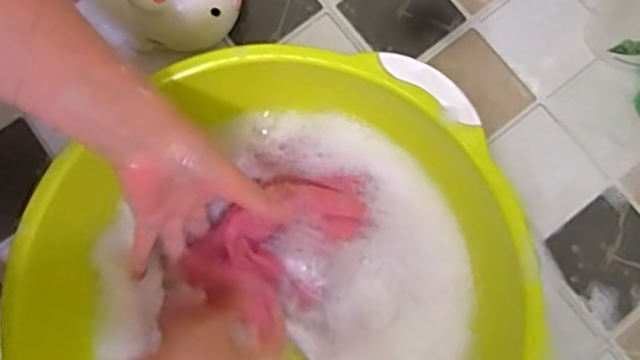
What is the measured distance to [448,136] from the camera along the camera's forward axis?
18.40 inches

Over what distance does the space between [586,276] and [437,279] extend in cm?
15.6

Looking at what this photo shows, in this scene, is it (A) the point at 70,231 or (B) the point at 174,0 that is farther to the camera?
(B) the point at 174,0

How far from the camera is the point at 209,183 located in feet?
1.543

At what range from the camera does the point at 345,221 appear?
548mm

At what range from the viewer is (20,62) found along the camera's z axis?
37.3cm

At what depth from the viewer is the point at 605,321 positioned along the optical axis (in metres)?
0.578

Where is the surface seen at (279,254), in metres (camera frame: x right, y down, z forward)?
(-0.034, 0.063, 0.562)

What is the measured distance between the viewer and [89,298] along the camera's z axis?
531 millimetres

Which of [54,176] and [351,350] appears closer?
[54,176]

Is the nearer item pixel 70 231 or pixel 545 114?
pixel 70 231

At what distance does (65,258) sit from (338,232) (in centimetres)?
21.4

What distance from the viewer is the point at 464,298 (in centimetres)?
52.5

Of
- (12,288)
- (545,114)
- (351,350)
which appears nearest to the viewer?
(12,288)

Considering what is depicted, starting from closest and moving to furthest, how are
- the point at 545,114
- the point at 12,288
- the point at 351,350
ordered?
the point at 12,288 < the point at 351,350 < the point at 545,114

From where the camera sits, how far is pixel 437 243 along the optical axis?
1.754ft

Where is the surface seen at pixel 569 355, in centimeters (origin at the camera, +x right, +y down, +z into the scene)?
(21.9, 15.2, 57.5)

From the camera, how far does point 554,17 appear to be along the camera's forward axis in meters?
0.690

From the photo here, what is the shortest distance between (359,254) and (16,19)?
1.035 ft

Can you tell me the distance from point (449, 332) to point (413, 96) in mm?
193

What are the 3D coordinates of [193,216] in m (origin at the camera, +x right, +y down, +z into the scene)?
(-0.105, 0.029, 0.547)

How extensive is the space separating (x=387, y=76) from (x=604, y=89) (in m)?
0.261

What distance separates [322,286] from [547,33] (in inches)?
14.90
